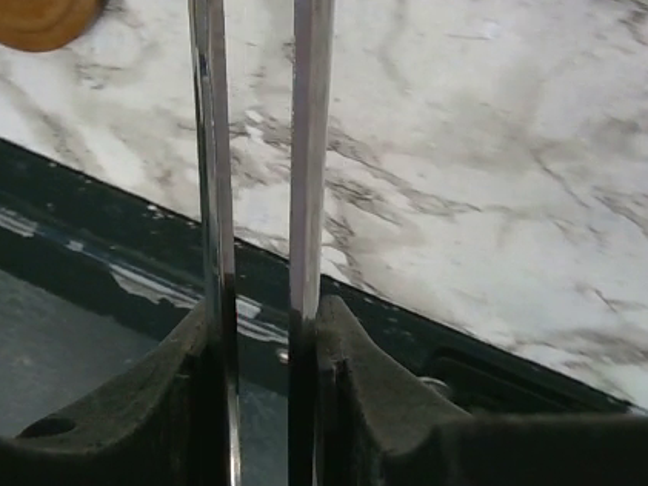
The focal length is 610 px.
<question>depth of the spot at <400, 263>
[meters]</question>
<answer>The depth is 0.331 meters.</answer>
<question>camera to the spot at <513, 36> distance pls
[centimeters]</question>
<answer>It's 24.0 centimeters away.</answer>
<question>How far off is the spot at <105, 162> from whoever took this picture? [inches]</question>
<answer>Roughly 13.7 inches.</answer>
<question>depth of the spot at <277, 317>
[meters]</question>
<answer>Around 0.389 meters.</answer>
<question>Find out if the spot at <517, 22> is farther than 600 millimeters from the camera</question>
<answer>No</answer>
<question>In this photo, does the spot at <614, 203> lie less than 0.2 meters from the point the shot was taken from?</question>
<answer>No</answer>
